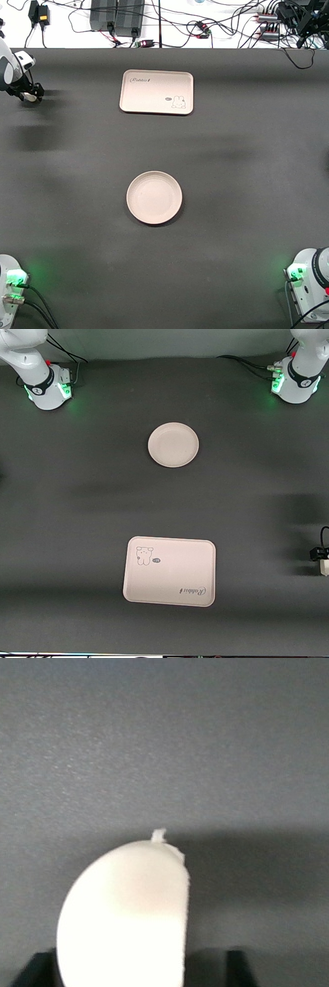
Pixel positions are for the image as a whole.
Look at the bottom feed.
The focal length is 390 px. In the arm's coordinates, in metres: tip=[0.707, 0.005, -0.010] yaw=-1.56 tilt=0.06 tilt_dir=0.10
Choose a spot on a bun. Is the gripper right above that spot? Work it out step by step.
Bun: at (124, 938)
Where the gripper would land: (141, 983)
Offset right in the picture ~ 0.000 m
Offset up in the picture ~ 0.036 m
Picture right, in the arm's axes = (cos(yaw), sin(yaw)) = (cos(-1.56), sin(-1.56)) = (0.011, -1.000)
Picture up, in the arm's axes = (-sin(yaw), cos(yaw)) = (1.000, 0.011)
Move = offset right * picture right + offset up * picture up = 0.000 * (0.011, -1.000) + 0.036 * (1.000, 0.011) = (0.036, 0.000) m
Target = tip + move = (0.707, 0.005) + (0.036, 0.000) = (0.743, 0.005) m
Distance to move = sqrt(0.036**2 + 0.000**2) = 0.036 m
Lined up (within 0.02 m)? 0.036 >= 0.02, so no
